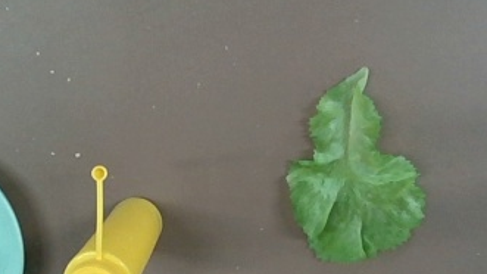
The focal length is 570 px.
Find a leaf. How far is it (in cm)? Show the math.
Pixel: (358, 201)
Edge pixels: (316, 112), (383, 250)
Span in pixels = √((383 − 316)² + (250 − 112)²) = 153 px
Real span ≈ 13.9 cm
Depth = focal length × real span ÷ span in pixels = 570 × 13.9 ÷ 153 = 51.8 cm
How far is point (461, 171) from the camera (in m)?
0.506
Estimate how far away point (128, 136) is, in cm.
50.9
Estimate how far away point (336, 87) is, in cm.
49.5
